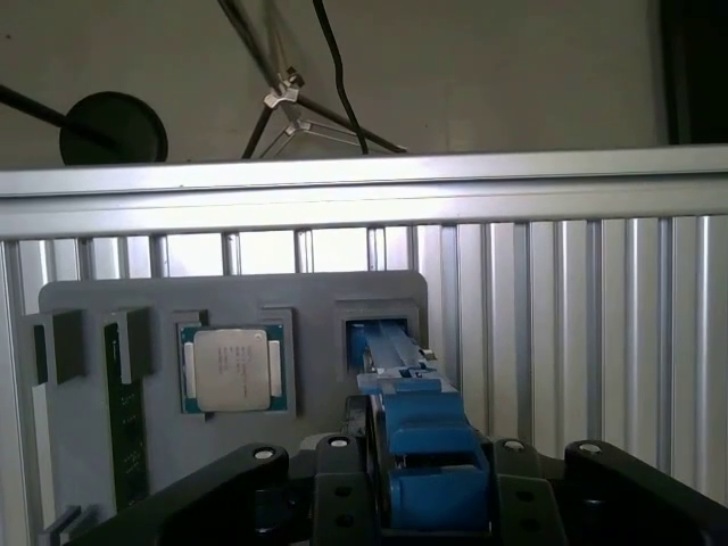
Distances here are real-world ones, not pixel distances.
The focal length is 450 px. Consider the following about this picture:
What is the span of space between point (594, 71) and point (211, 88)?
0.91 meters

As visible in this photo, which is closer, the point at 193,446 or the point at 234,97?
the point at 193,446

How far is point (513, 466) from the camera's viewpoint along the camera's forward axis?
3.94 inches

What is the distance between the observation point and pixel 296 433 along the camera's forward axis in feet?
0.79

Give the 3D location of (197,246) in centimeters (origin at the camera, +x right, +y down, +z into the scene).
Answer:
(-9.0, -1.8, 24.4)

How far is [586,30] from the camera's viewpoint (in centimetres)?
106.2

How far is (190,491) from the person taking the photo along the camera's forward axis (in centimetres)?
8.9

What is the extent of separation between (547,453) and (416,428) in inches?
7.08

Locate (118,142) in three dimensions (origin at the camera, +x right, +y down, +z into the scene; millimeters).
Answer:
(-561, -313, 1024)

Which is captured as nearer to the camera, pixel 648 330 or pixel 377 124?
pixel 648 330

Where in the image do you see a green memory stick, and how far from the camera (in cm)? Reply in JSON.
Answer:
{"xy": [123, 421], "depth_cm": 22.5}

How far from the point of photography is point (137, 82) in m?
1.05

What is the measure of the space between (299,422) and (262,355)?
4.3cm

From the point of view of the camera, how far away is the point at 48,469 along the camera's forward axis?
244 millimetres

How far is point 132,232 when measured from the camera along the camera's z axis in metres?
0.24

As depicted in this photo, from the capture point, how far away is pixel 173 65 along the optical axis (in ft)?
3.45

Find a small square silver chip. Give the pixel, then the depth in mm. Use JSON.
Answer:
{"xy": [233, 369], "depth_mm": 228}

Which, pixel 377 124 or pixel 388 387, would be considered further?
pixel 377 124

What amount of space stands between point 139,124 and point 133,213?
93.2cm
